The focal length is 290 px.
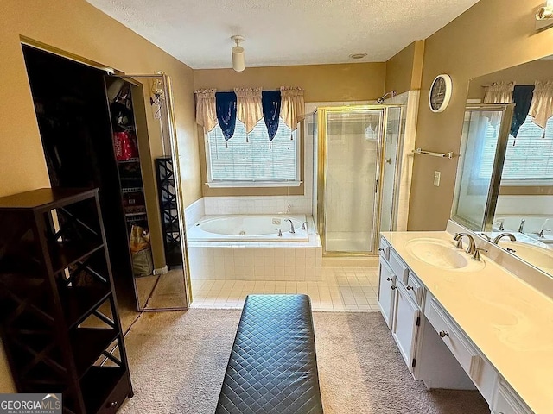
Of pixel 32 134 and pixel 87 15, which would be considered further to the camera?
pixel 87 15

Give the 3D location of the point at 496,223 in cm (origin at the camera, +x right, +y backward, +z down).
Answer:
(136, -180, 10)

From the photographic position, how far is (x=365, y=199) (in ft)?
11.9

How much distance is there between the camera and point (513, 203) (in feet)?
5.50

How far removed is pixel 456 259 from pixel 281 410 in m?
1.44

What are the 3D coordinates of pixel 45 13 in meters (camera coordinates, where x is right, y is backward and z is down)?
(-1.24, -1.56, -1.04)

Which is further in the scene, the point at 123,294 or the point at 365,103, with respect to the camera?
the point at 365,103

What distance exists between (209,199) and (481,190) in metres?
3.22

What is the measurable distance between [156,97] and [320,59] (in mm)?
2028

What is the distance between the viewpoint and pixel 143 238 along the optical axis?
2.64 m

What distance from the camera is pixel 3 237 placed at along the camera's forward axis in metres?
1.18

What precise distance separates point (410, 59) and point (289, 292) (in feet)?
8.48

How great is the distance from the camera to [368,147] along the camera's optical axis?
3539 mm

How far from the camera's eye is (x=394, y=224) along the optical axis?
3273 millimetres

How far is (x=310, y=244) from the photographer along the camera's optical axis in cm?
312

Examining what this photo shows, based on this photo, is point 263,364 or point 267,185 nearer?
point 263,364

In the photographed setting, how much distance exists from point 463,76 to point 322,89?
1864 millimetres

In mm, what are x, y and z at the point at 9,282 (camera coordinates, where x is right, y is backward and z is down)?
(-1129, -1232, 320)

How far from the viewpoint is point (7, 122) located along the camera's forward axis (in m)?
1.34

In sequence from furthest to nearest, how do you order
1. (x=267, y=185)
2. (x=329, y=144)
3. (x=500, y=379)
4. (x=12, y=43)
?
(x=267, y=185) > (x=329, y=144) > (x=12, y=43) > (x=500, y=379)

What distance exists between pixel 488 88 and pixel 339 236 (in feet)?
7.45

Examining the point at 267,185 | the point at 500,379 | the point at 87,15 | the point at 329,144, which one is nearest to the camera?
the point at 500,379

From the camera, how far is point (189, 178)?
3695mm
